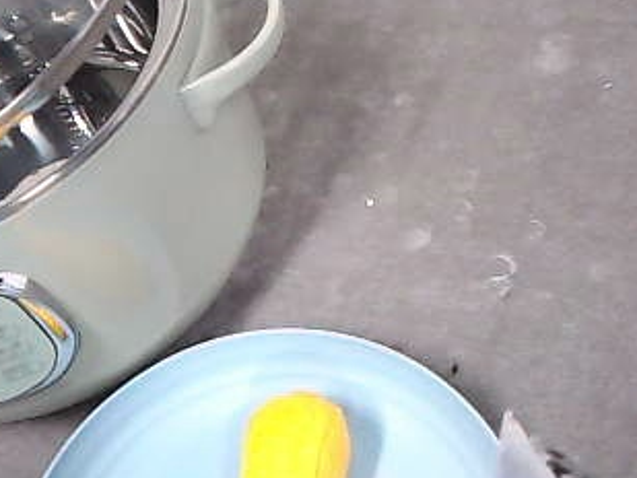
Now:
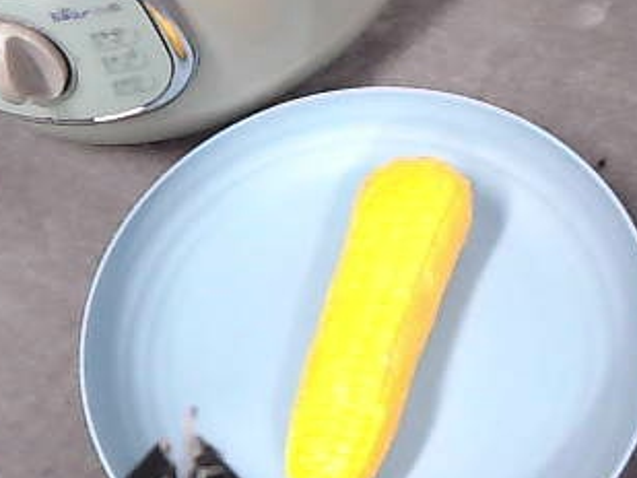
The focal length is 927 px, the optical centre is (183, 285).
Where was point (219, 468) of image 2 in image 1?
on the gripper
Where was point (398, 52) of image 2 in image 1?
[262, 294]
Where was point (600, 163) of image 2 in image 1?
[453, 370]
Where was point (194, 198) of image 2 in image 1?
[98, 461]
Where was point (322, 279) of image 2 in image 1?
out of view
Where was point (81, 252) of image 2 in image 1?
out of view
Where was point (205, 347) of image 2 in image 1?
out of view
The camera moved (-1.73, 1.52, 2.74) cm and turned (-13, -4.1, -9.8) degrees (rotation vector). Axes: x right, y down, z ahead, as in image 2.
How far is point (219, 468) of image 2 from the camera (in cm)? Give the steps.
Same point in image 1: it moves with the camera, so can't triangulate
Depth ≈ 11.9 cm
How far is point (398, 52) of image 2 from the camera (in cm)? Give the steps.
Same point in image 1: (262, 294)
Lens distortion: small
Without the rotation = (262, 294) rotated by (13, 4.1, 9.8) degrees = (347, 100)
Shift in x = 347 - 398 = -51 px
Pixels from centre = 347 - 183 = 164 px
Depth = (focal length × move right - pixels from centre × move ahead) / shift = (927 × (-1.73) - 164 × 2.74) / (-51) = (-1603.71 - 449.36) / (-51) = -2053.07 / (-51) = 40.3 cm
